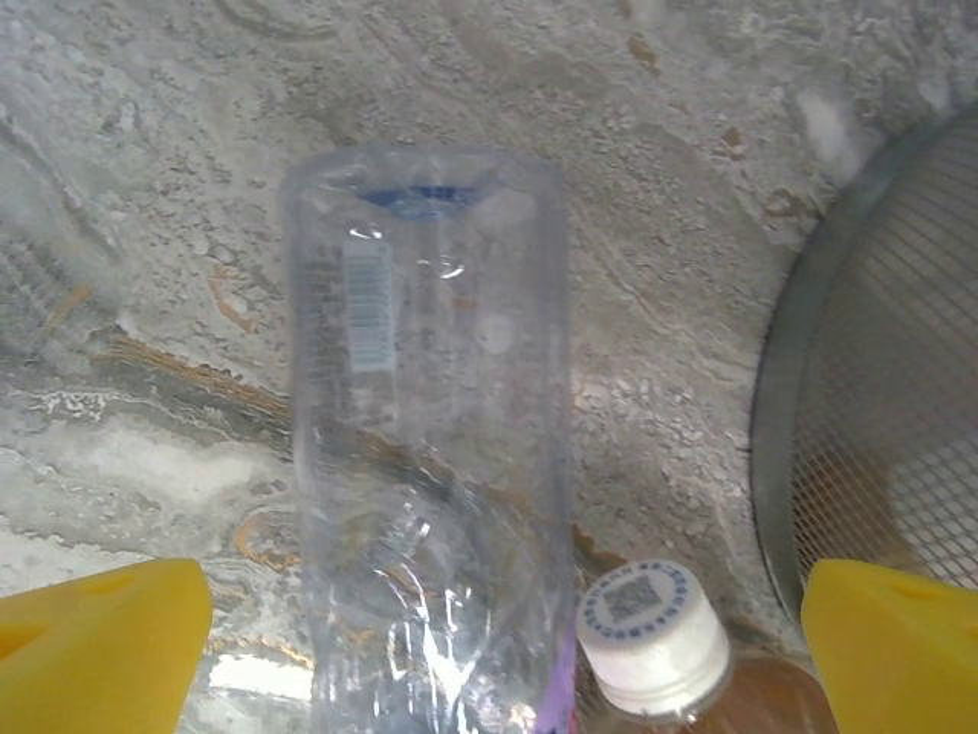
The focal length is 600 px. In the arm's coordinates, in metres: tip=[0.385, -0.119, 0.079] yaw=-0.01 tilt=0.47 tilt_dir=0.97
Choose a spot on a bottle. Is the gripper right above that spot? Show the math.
Bottle: at (430, 253)
Going straight down, the gripper lands at: (438, 491)
Gap right in the picture ~ -0.002 m
Gap up in the picture ~ 0.059 m
Picture right, in the arm's axes = (cos(yaw), sin(yaw)) = (cos(-0.01), sin(-0.01)) = (1.000, -0.010)
Picture up, in the arm's axes = (-sin(yaw), cos(yaw)) = (0.010, 1.000)
Move = gap right * picture right + gap up * picture up = -0.002 * (1.000, -0.010) + 0.059 * (0.010, 1.000) = (-0.001, 0.059) m
New position = tip + move = (0.385, -0.119) + (-0.001, 0.059) = (0.384, -0.060) m
Length of the move = sqrt((-0.001)**2 + 0.059**2) = 0.059 m
Lined up (within 0.02 m)? 0.059 >= 0.02, so no
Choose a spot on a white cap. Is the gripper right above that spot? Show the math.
White cap: at (653, 638)
Going straight down, the gripper lands at: (438, 491)
Gap right in the picture ~ 0.036 m
Gap up in the picture ~ -0.022 m
Picture right, in the arm's axes = (cos(yaw), sin(yaw)) = (cos(-0.01), sin(-0.01)) = (1.000, -0.010)
Picture up, in the arm's axes = (-sin(yaw), cos(yaw)) = (0.010, 1.000)
Move = gap right * picture right + gap up * picture up = 0.036 * (1.000, -0.010) + (-0.022) * (0.010, 1.000) = (0.036, -0.022) m
New position = tip + move = (0.385, -0.119) + (0.036, -0.022) = (0.421, -0.141) m
Length of the move = sqrt(0.036**2 + (-0.022)**2) = 0.042 m
Lined up (within 0.02 m)? 0.042 >= 0.02, so no
